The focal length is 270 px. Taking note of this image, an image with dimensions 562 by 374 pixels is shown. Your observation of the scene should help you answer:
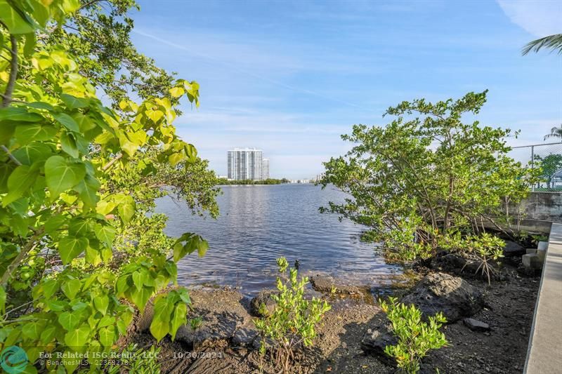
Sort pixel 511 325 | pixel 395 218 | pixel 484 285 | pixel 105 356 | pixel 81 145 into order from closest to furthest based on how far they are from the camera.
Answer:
1. pixel 81 145
2. pixel 105 356
3. pixel 511 325
4. pixel 484 285
5. pixel 395 218

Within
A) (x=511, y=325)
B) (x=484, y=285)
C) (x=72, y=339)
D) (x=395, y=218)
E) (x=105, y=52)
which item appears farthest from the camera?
(x=395, y=218)

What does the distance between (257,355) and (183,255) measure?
187 inches

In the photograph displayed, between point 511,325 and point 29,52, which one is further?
point 511,325

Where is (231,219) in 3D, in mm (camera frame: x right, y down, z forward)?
(-6224, 4150, 33938)

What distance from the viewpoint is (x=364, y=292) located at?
10477mm

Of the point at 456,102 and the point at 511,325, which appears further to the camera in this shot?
the point at 456,102

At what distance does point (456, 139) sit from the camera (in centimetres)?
1009

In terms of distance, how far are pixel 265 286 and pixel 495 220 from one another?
11.4m

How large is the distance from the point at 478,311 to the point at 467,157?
17.4 feet

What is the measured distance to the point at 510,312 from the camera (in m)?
7.18

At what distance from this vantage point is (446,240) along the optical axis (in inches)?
381

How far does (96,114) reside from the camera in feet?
4.43

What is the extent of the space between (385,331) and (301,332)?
6.52ft

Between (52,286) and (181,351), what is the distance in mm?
5053

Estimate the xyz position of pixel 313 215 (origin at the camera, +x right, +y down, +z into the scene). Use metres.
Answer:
(4.72, 4.06, 39.03)

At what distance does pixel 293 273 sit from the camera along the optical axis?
5332 millimetres

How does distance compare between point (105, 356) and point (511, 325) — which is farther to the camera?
point (511, 325)

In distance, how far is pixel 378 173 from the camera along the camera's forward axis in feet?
38.1

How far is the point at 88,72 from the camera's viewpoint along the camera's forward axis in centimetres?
624

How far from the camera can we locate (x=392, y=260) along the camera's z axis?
15.2m

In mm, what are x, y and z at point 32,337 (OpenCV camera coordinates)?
(-1437, 874, 1562)

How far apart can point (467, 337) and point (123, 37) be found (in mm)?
11641
